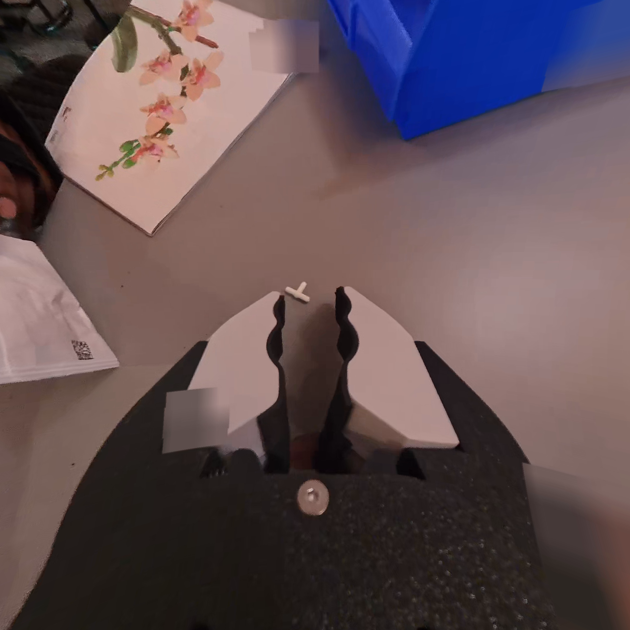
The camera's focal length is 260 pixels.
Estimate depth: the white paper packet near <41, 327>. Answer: around 11.9 centimeters
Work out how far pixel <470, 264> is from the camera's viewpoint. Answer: around 15.3 centimeters
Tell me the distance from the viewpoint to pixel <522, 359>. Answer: around 13.8 centimeters
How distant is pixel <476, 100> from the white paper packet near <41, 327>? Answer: around 26.3 centimeters
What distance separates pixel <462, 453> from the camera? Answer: around 6.0 centimeters
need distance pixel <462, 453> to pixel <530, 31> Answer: around 19.3 centimeters
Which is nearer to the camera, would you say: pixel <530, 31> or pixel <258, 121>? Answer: pixel <530, 31>
